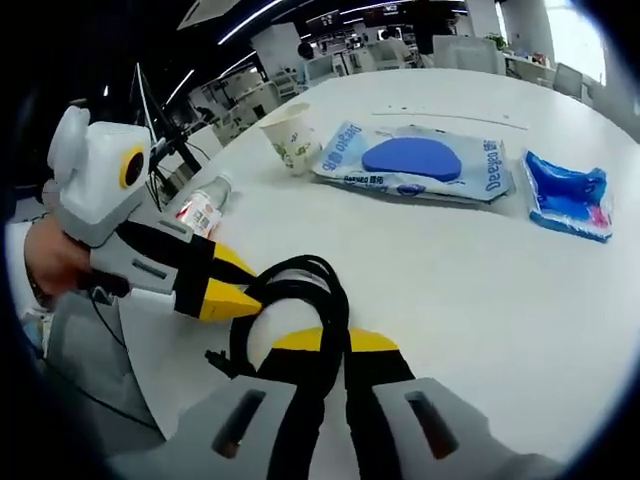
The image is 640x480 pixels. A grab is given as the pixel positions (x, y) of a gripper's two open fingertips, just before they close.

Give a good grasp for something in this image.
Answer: [[200, 341], [260, 390]]

